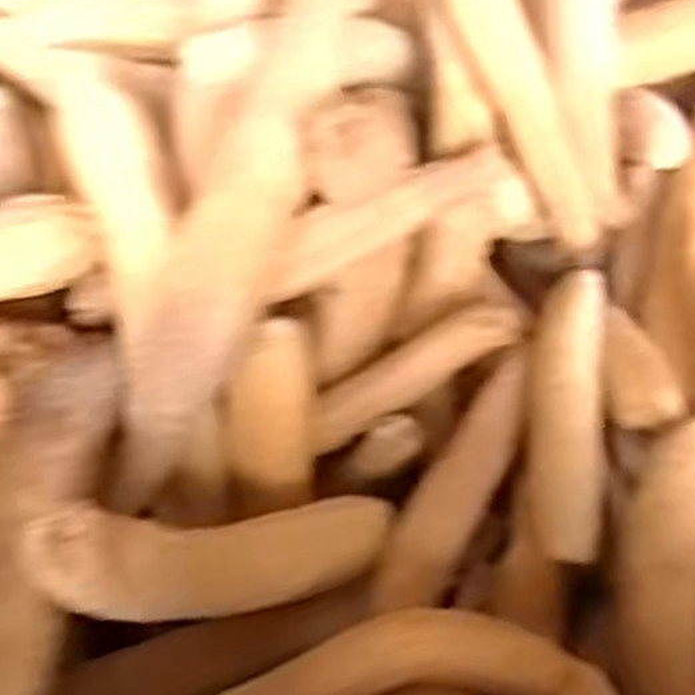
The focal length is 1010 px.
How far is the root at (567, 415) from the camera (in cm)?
91.2
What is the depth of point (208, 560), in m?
0.719
